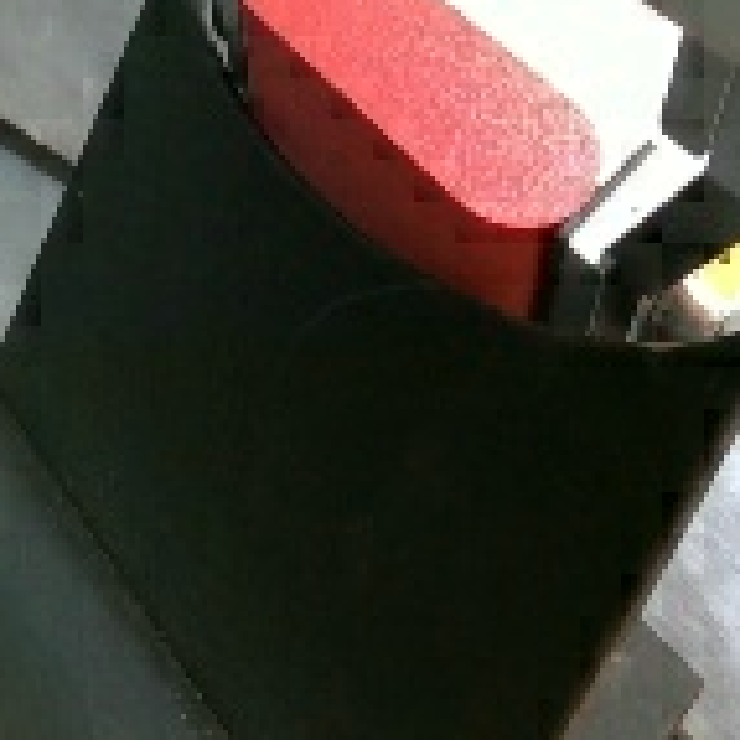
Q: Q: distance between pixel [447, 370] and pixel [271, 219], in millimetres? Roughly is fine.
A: 37
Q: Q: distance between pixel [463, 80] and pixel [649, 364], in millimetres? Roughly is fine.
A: 80
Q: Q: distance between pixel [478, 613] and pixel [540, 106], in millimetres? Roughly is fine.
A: 86
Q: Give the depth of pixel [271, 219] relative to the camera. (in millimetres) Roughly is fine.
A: 129
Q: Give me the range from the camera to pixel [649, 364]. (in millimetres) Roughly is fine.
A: 97
